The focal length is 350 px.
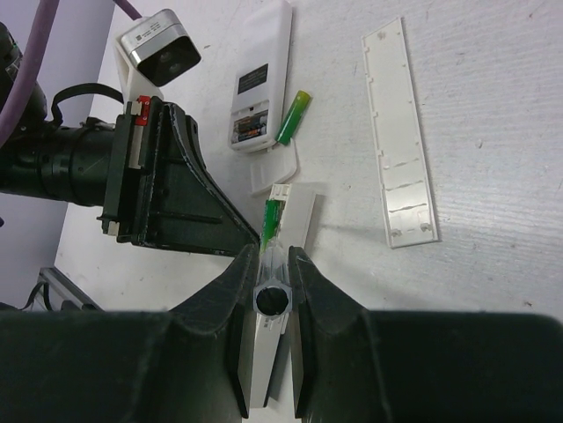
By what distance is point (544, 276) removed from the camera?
15.0cm

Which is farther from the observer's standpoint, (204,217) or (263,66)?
(263,66)

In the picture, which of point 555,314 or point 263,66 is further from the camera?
point 263,66

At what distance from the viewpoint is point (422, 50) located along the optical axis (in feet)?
0.69

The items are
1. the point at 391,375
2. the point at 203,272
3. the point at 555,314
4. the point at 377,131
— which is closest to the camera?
the point at 391,375

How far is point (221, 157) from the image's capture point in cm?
33.6

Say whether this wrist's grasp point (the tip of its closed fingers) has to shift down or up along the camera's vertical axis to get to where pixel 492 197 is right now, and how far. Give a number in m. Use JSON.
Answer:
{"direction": "up", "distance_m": 0.025}

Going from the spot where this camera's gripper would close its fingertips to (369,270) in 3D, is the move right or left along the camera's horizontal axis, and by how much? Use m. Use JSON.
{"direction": "right", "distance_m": 0.057}

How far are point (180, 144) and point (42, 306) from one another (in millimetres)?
568

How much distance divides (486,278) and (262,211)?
0.17 m

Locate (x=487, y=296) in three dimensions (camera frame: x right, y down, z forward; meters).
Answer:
(0.099, 0.041, 0.163)

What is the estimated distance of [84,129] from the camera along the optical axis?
0.797 feet

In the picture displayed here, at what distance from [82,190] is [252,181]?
127mm

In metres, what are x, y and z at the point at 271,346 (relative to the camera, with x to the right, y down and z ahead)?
(-0.006, 0.093, 0.235)

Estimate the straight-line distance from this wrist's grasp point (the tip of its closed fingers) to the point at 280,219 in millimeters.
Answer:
90

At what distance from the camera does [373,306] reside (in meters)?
0.20

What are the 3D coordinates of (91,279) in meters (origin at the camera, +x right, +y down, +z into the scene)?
(-0.282, 0.104, 0.514)

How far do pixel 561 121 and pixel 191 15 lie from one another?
429 millimetres

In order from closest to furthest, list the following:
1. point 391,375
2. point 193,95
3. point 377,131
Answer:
point 391,375
point 377,131
point 193,95

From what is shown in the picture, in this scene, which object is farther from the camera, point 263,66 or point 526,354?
point 263,66

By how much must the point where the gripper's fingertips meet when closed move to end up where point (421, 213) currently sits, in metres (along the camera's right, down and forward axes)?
(0.081, -0.017, 0.041)

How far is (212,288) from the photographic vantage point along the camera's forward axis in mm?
95

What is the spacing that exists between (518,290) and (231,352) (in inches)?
5.93

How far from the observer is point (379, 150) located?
21.6 centimetres

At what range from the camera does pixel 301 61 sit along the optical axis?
282mm

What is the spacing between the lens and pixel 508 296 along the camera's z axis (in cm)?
15.7

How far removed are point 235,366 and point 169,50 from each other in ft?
0.74
